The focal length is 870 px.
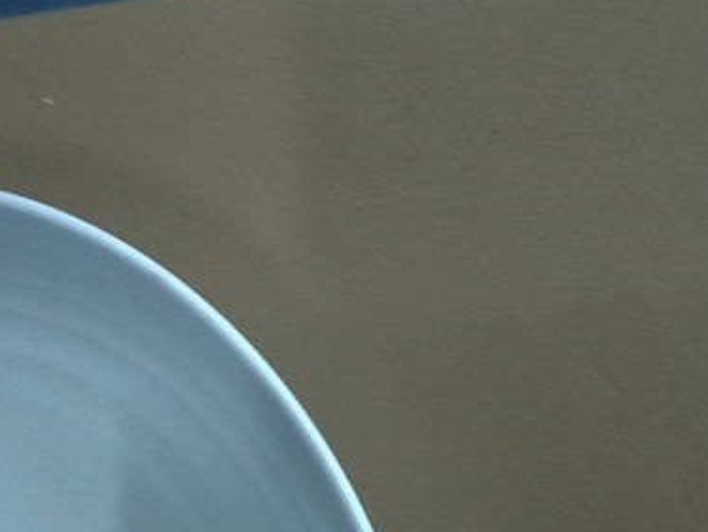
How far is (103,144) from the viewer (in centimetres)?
19.9

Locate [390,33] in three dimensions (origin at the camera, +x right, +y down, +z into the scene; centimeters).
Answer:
(0.8, -5.0, 19.2)

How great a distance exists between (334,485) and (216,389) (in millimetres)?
31

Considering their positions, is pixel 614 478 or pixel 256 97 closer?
pixel 614 478

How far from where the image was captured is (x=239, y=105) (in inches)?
7.68

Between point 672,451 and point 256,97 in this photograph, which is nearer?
point 672,451

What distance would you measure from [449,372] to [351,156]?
51 millimetres

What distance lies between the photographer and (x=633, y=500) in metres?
0.173

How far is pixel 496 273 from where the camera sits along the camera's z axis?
0.183 meters

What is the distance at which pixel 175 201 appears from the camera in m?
0.195

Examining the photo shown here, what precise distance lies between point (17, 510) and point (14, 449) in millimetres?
13

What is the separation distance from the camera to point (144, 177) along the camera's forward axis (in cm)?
19.7

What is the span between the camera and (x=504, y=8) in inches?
7.41

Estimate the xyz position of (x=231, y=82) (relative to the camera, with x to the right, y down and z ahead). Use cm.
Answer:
(-2.7, -4.1, 19.6)

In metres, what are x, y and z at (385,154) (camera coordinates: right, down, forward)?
(0.007, -0.024, 0.189)

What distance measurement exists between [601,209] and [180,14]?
10.2 cm

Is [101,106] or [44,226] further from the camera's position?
[101,106]

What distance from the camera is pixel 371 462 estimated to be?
18.2 centimetres

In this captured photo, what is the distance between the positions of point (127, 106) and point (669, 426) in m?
0.135

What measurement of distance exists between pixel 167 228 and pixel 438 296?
0.062m

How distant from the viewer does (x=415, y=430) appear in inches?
7.14
